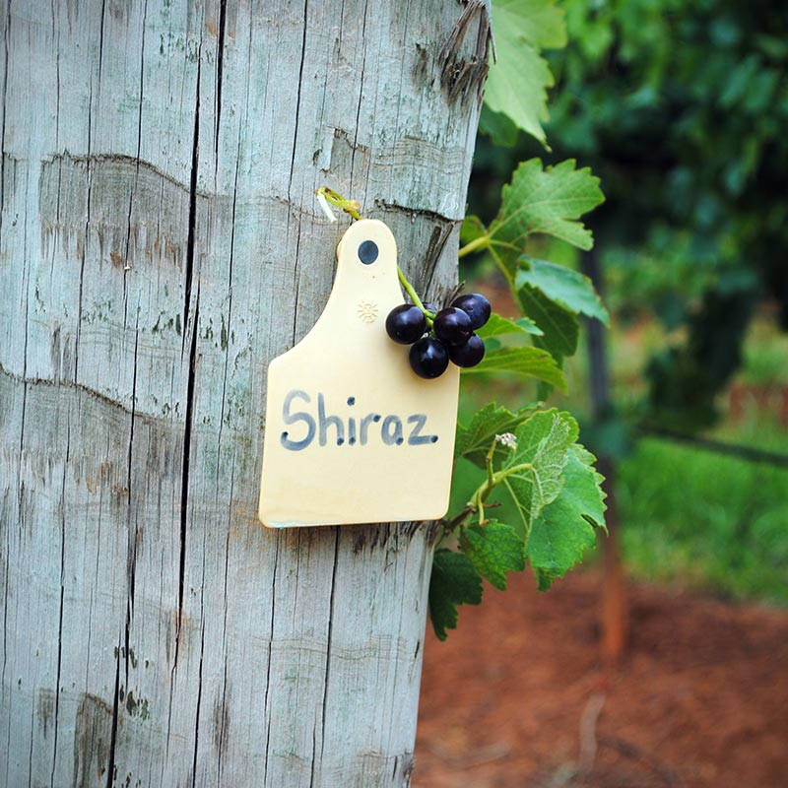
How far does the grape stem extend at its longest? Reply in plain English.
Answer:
Roughly 6.5 centimeters at its longest.
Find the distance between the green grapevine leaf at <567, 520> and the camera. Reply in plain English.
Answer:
About 56.7 centimeters.
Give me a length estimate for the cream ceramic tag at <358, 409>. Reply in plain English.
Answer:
11.3 centimeters or so.
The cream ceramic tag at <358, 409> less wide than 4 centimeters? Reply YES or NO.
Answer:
NO
